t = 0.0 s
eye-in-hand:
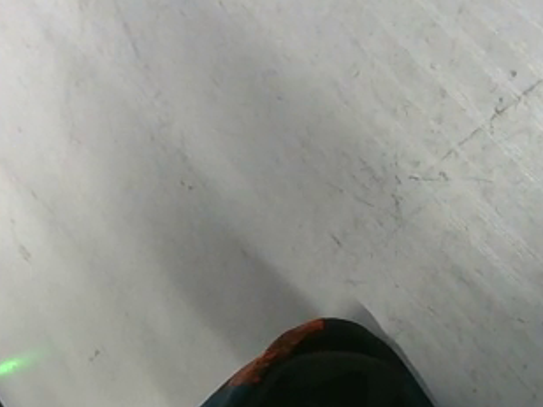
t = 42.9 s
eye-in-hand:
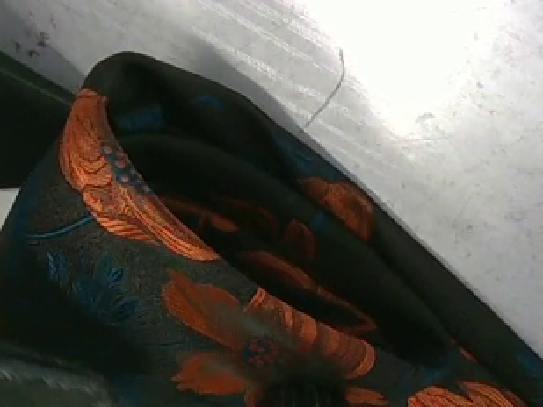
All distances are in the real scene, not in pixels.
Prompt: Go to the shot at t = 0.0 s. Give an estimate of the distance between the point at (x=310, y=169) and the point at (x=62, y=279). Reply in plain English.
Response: It comes to 14.3 centimetres.

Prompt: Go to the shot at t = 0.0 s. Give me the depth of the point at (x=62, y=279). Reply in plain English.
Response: Approximately 24.9 centimetres.

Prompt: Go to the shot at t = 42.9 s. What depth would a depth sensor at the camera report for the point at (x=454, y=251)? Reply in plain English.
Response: Maybe 14.8 centimetres.

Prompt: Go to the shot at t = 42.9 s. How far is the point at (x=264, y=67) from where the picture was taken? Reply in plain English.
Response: Looks like 14.9 centimetres.

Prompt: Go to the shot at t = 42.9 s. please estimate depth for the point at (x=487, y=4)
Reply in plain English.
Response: It's 12.7 centimetres away.

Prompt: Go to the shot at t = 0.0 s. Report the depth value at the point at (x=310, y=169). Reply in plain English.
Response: Its depth is about 13.7 centimetres.

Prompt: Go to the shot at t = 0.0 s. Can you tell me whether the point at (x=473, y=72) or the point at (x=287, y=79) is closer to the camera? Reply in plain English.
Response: Pretty sure it's the point at (x=473, y=72).

